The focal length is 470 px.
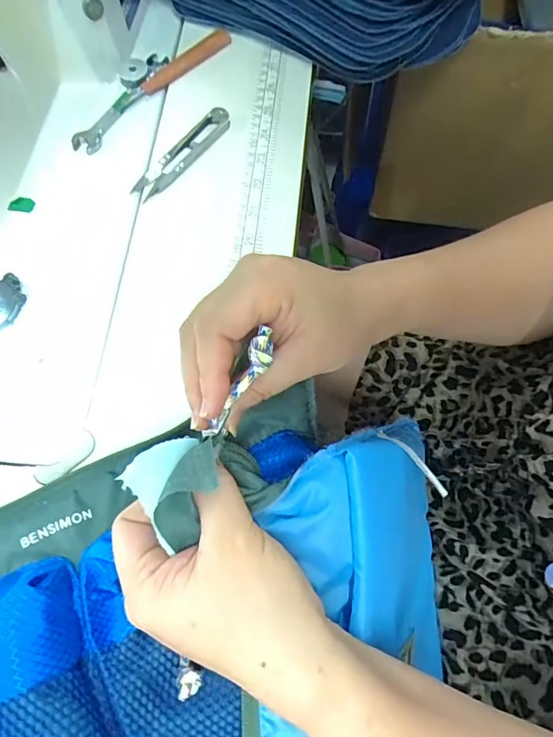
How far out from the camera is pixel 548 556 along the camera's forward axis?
0.29 m

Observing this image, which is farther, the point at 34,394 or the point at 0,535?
the point at 34,394

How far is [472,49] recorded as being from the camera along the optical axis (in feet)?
1.38

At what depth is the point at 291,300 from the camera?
0.21 metres

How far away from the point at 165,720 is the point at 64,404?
0.19m

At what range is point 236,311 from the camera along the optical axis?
0.21 metres

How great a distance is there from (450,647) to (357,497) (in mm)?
210

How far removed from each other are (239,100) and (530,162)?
0.33 m

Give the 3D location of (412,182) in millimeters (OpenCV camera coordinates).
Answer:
(167, -229, 576)

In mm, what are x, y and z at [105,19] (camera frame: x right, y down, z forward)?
(-140, -287, 386)

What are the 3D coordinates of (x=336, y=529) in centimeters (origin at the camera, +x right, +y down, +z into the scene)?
(3.0, 8.1, 23.6)

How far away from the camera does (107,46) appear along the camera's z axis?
402 mm

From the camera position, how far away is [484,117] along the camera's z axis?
1.572 ft

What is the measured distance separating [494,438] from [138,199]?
331 mm

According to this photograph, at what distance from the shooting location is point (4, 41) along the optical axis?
0.39 metres

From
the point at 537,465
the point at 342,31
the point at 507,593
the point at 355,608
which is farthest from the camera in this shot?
the point at 342,31

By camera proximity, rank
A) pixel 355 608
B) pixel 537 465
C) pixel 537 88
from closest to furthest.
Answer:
1. pixel 355 608
2. pixel 537 465
3. pixel 537 88

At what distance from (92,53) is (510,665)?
22.92 inches

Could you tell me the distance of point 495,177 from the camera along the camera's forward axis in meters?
0.54

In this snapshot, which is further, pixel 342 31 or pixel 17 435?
pixel 342 31

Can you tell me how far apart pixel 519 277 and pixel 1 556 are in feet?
1.11

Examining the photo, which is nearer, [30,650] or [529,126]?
[30,650]

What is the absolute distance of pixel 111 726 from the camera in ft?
0.74
